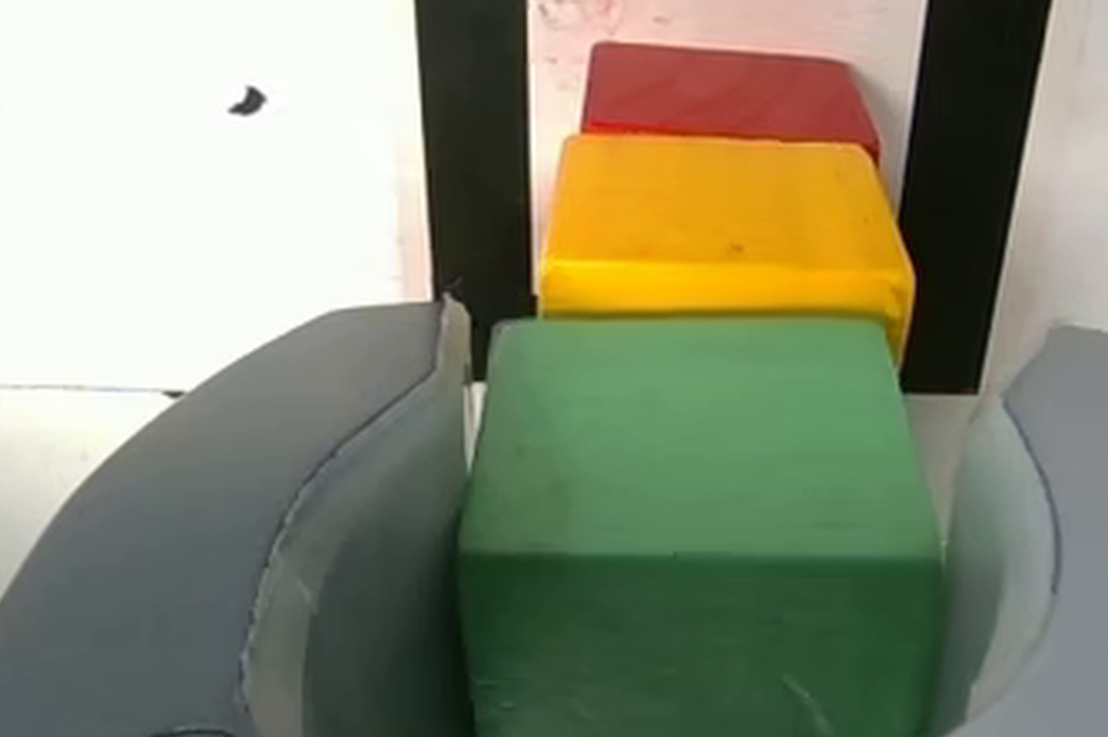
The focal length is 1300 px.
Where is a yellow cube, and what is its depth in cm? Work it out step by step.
Pixel: (665, 220)
Opposite edges: (553, 212), (905, 255)
Size in pixels = √((905 - 553)² + (255 - 212)²) = 355 px
Actual size ≈ 3.9 cm
Depth = focal length · actual size / size in pixels = 1300 · 3.9 / 355 = 14.3 cm
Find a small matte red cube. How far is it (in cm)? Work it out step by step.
Pixel: (641, 87)
Opposite edges: (589, 82), (866, 111)
Size in pixels = √((866 - 589)² + (111 - 82)²) = 279 px
Actual size ≈ 4.0 cm
Depth = focal length · actual size / size in pixels = 1300 · 4.0 / 279 = 18.6 cm
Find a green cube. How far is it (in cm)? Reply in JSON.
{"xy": [701, 536], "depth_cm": 10.8}
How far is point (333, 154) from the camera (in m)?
0.224
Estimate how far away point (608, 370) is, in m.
0.129
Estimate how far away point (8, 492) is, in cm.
27.5
